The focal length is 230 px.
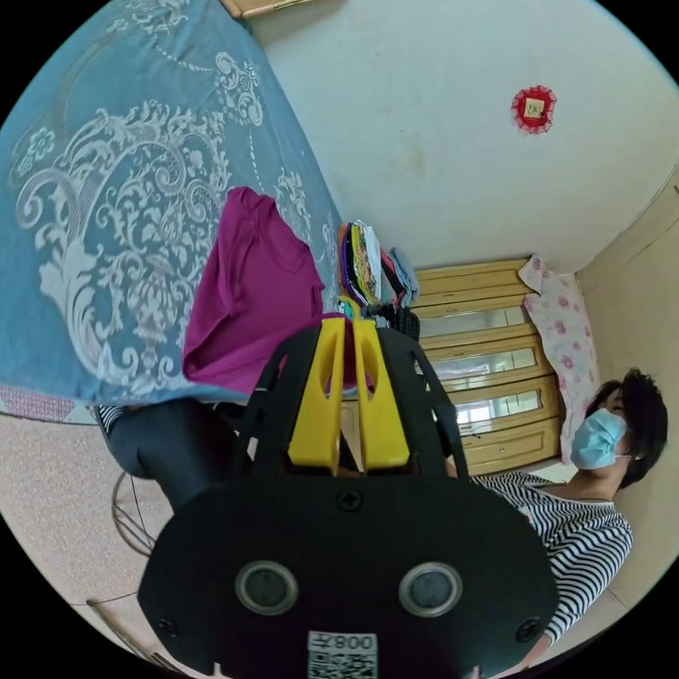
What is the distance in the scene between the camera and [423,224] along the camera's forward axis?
91.30 inches

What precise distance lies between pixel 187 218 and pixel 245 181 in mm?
363

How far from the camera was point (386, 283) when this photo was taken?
2.617 meters

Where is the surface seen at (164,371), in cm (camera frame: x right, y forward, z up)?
(-35.1, 37.9, -6.6)

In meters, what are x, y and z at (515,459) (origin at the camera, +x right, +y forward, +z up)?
(2.586, 2.503, -1.824)

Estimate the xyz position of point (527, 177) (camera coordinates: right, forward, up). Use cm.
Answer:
(183.6, 141.2, 157.9)

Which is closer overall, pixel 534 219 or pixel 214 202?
pixel 214 202

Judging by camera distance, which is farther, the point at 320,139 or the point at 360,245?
the point at 360,245

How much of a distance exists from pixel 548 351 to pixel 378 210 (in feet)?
9.975

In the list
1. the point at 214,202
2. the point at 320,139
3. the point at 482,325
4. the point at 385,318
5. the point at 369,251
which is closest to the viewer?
the point at 214,202

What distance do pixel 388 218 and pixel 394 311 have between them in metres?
1.036

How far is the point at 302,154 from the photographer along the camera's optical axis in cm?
121.1

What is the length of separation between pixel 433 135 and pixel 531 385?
11.075ft

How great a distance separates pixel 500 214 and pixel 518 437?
3060mm

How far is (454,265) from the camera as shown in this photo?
3.194m

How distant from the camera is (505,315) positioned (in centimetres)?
284.8

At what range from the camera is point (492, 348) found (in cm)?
286.7

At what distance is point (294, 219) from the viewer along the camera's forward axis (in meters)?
1.109

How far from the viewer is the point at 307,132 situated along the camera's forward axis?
124.0 cm

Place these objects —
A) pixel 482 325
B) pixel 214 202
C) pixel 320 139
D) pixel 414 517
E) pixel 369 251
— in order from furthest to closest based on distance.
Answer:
pixel 482 325 > pixel 369 251 > pixel 320 139 > pixel 214 202 > pixel 414 517

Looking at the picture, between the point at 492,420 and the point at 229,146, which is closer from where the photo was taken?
the point at 229,146

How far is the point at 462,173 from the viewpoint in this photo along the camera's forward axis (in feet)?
5.127

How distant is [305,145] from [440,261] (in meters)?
2.568
